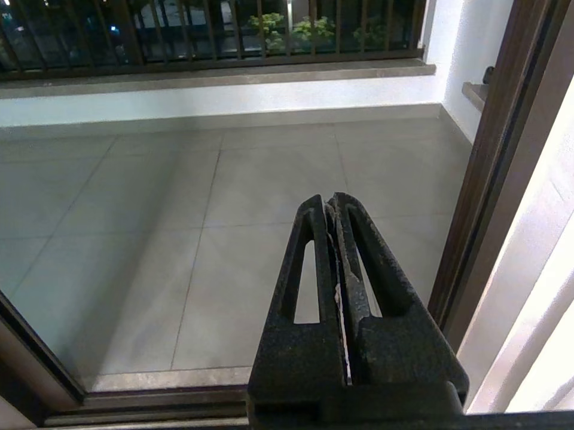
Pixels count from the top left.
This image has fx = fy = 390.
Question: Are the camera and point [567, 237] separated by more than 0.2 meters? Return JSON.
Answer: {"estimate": true}

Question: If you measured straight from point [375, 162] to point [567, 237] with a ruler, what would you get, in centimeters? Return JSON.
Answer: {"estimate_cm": 140.4}

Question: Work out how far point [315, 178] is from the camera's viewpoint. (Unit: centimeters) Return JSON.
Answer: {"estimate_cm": 166.9}

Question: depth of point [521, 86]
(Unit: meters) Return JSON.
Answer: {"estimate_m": 0.377}

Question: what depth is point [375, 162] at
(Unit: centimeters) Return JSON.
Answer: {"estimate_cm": 172.8}

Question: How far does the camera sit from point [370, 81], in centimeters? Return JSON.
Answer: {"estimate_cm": 203.3}

